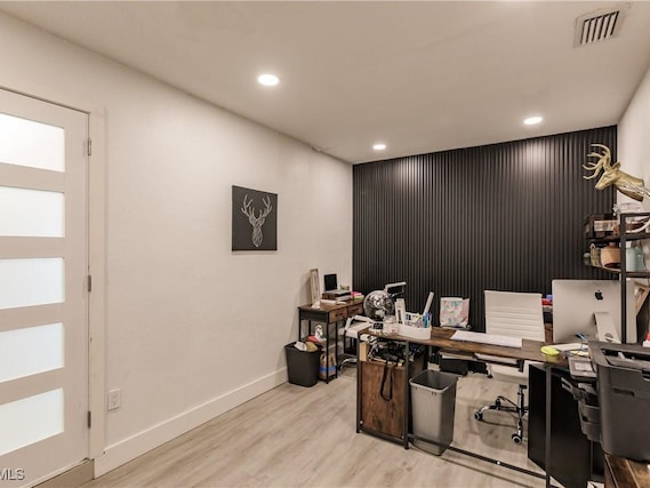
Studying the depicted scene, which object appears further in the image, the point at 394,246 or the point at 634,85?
the point at 394,246

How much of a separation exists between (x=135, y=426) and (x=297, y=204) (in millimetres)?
2594

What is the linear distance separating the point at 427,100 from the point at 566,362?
6.95 ft

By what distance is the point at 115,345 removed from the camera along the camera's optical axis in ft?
7.77

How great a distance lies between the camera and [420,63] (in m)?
2.43

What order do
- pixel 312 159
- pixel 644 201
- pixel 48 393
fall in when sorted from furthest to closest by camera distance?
pixel 312 159 > pixel 644 201 > pixel 48 393

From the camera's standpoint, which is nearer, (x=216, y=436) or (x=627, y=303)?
(x=627, y=303)

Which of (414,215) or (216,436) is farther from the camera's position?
(414,215)

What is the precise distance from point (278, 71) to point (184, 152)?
38.5 inches

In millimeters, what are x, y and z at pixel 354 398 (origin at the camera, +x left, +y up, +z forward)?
(-280, -1473, 3520)

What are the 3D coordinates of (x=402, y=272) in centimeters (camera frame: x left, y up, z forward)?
(-102, -38, 488)

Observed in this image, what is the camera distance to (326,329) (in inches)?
157

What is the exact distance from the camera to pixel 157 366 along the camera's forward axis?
8.62 feet

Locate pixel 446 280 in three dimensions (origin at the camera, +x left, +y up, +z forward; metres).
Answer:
(-1.48, -0.45, 4.57)

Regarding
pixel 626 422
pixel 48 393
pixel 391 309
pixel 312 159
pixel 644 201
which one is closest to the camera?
pixel 626 422

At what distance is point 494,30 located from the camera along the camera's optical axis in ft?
6.82

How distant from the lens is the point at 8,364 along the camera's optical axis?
1.91 m

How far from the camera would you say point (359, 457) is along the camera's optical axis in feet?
8.35

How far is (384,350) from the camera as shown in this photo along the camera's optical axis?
2866mm

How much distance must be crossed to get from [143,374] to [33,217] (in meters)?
1.25

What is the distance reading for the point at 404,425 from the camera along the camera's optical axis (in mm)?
2654

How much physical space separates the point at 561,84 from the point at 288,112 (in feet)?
6.98

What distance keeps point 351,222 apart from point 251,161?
2112 millimetres
